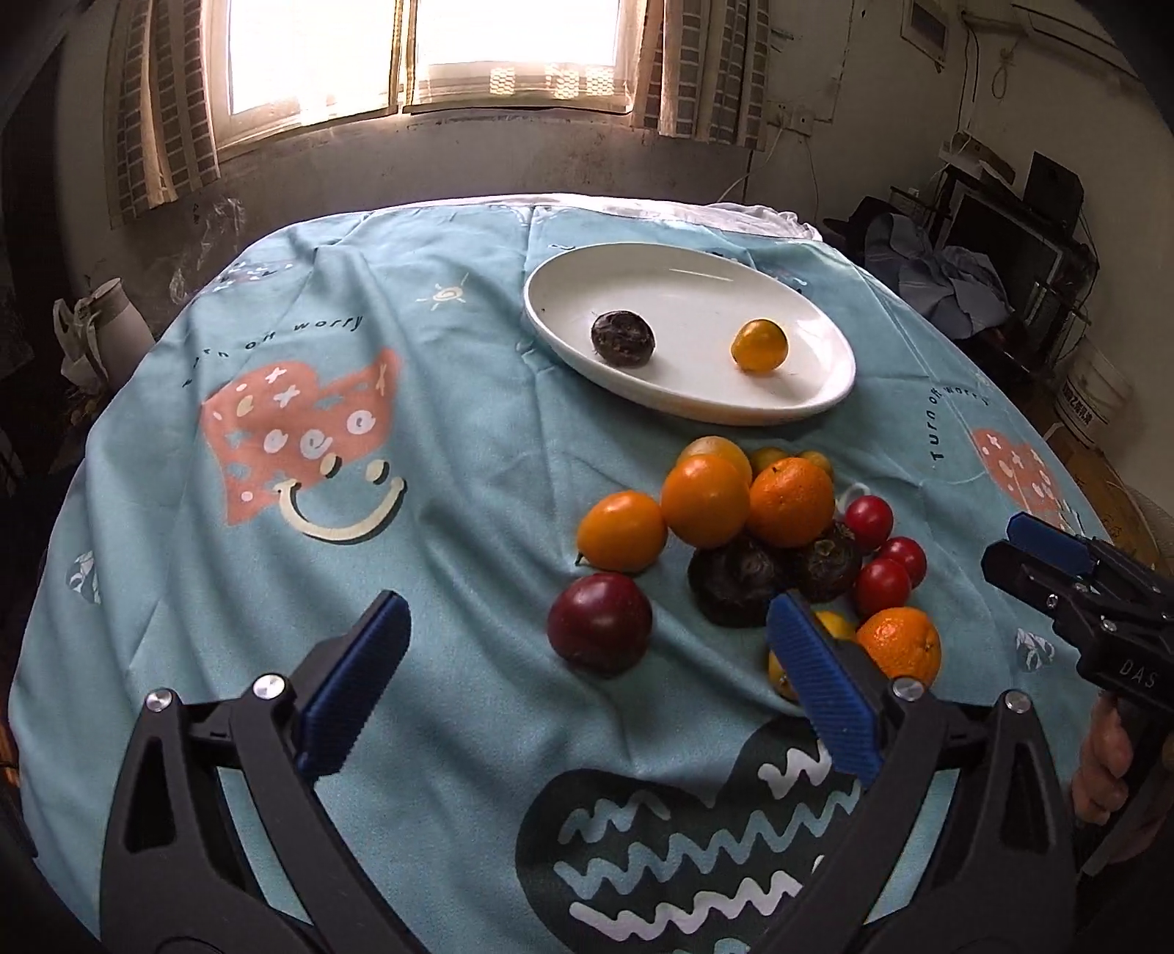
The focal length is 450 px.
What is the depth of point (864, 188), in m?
1.051
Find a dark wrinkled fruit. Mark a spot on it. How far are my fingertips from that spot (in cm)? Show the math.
Where the fingertips would meet: pixel (586, 583), depth ≈ 13.1 cm
Dark wrinkled fruit: pixel (621, 336), depth ≈ 28.0 cm
Forward = object depth − fingertip depth = 28.0 − 13.1 = 14.9 cm
Right of the fingertips ≈ 2.2 cm
Down from the fingertips ≈ -11.7 cm
Distance = √(forward² + right² + down²) = √(14.9² + 2.2² + (-11.7)²) = 19.1 cm
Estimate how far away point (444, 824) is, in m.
0.112
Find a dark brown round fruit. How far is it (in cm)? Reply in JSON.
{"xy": [829, 561], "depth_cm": 18.5}
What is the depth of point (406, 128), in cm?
74.8
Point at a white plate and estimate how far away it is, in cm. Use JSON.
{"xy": [695, 299], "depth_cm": 37.8}
